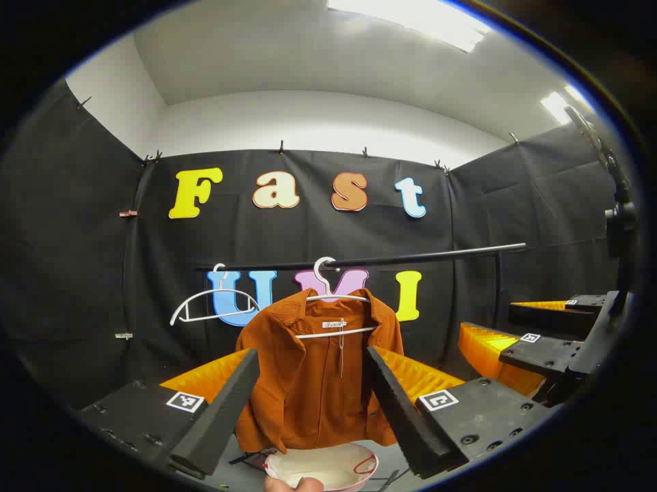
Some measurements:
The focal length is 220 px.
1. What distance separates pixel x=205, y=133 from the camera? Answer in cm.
about 140.0cm
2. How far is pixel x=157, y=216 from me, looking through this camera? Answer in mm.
about 931mm
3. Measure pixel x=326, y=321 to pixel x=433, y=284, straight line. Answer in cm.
about 94.2cm
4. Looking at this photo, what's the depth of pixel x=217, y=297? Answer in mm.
about 925mm
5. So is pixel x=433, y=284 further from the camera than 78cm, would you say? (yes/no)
yes
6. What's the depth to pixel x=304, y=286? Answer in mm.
about 1008mm
